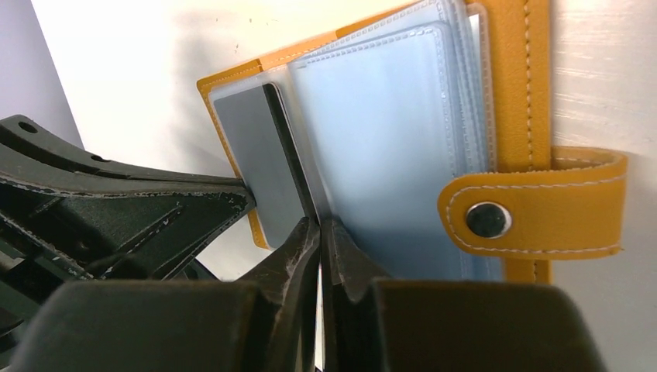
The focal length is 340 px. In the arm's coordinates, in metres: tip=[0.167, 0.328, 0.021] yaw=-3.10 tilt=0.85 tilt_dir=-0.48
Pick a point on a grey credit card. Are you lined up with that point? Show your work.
Grey credit card: pixel (249, 110)
Spot straight below the gripper: (320, 225)
Offset right in the picture ≈ -0.044 m
Offset up in the picture ≈ 0.044 m
Picture right, in the arm's axes = (cos(yaw), sin(yaw)) = (cos(-3.10), sin(-3.10)) = (-0.999, -0.042)
Picture up, in the arm's axes = (-sin(yaw), cos(yaw)) = (0.042, -0.999)
Move = offset right * picture right + offset up * picture up = -0.044 * (-0.999, -0.042) + 0.044 * (0.042, -0.999) = (0.046, -0.042) m
Goal = tip + move = (0.167, 0.328) + (0.046, -0.042) = (0.213, 0.286) m
Length of the move = sqrt(0.046^2 + (-0.042)^2) = 0.062 m
Lined up (within 0.02 m)? 0.062 >= 0.02, so no
